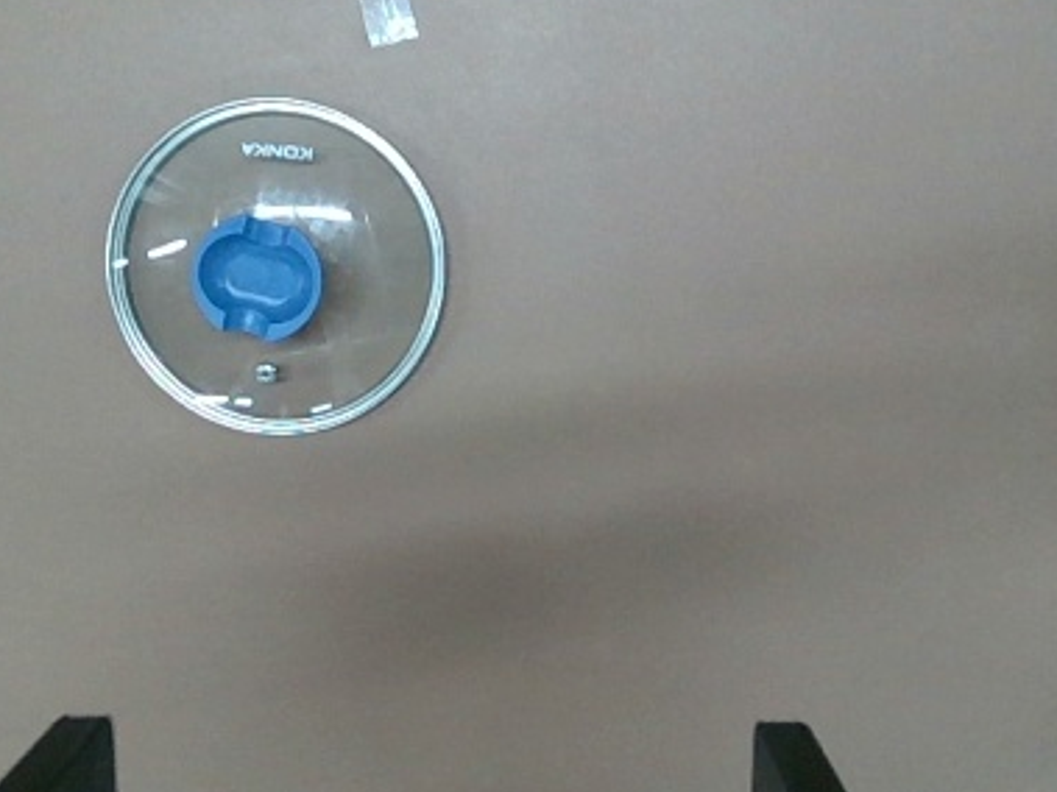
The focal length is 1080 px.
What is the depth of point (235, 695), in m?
0.587
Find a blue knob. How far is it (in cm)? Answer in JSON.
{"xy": [260, 277], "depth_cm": 50.9}
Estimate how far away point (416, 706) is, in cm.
58.7
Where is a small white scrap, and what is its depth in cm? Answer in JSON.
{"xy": [383, 1], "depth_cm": 53.7}
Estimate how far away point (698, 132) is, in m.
0.546
